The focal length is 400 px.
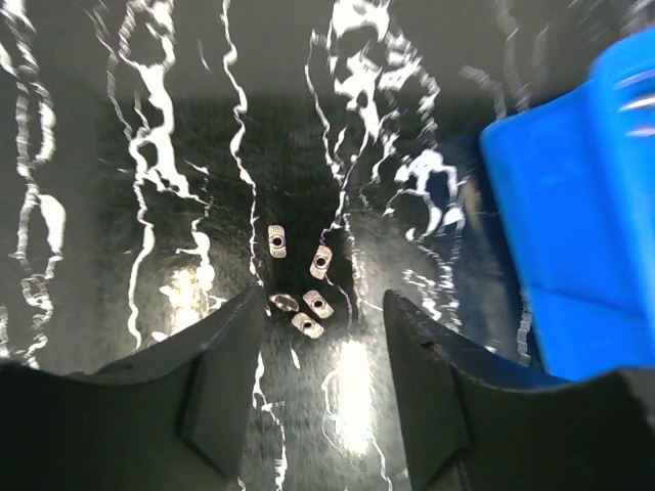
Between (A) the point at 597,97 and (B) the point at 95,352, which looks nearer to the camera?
(A) the point at 597,97

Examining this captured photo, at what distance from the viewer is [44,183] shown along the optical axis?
0.184 meters

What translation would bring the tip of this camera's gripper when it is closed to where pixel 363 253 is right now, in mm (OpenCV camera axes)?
(19, -17, 51)

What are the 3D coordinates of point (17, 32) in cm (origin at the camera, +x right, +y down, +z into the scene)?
(-14.1, -9.8, 17.9)

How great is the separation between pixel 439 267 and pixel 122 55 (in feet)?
0.601

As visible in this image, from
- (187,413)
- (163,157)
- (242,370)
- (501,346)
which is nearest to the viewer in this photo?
(187,413)

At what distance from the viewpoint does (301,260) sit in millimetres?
197

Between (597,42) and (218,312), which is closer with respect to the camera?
(218,312)

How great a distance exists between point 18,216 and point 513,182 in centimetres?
23.1

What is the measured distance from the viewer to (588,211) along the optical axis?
14.3 cm

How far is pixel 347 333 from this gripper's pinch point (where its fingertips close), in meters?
0.059

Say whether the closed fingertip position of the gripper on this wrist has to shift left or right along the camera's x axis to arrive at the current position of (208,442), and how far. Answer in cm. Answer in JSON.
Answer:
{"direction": "left", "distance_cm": 2.3}

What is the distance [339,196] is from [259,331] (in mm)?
85

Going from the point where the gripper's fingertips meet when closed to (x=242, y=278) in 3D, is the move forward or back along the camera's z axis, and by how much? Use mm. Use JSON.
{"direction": "forward", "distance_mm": 46}

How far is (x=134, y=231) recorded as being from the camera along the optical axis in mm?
189

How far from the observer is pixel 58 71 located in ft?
0.595

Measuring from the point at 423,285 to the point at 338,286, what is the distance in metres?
0.044

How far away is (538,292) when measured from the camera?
0.646ft

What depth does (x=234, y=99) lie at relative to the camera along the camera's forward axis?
0.189m

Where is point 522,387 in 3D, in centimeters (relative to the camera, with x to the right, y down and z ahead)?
(3.0, 2.1, 6.2)

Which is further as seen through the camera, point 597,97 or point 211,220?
point 211,220

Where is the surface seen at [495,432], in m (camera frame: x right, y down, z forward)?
(0.023, 0.025, 0.053)

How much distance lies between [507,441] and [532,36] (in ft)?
0.703

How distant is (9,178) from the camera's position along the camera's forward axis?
0.182 metres

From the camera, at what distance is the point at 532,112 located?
0.161 meters

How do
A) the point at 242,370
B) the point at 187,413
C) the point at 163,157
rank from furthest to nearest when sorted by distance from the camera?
the point at 163,157
the point at 242,370
the point at 187,413

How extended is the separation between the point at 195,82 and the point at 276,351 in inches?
5.33
